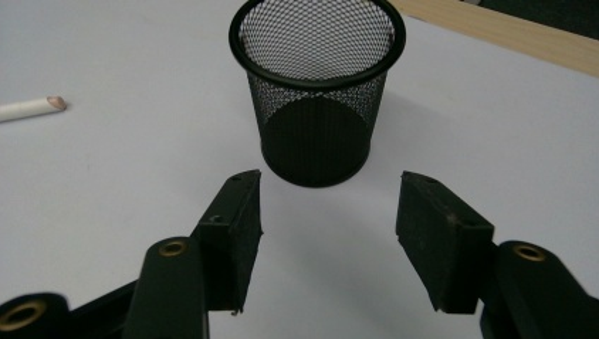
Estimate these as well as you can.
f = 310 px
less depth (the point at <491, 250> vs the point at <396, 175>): the point at <491, 250>
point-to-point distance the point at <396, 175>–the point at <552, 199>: 0.106 meters
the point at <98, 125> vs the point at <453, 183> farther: the point at <98, 125>
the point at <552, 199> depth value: 0.211 meters
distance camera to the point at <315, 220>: 0.208 meters
